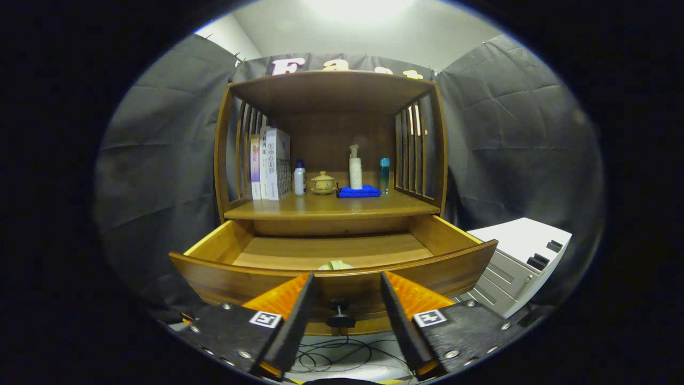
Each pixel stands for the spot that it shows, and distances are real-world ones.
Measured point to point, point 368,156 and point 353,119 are 19.9 centimeters apart.
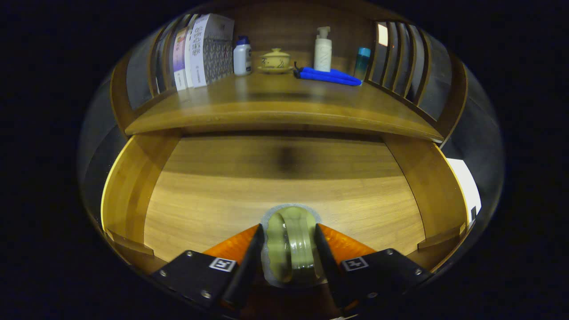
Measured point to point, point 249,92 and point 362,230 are 26.9 centimeters apart.
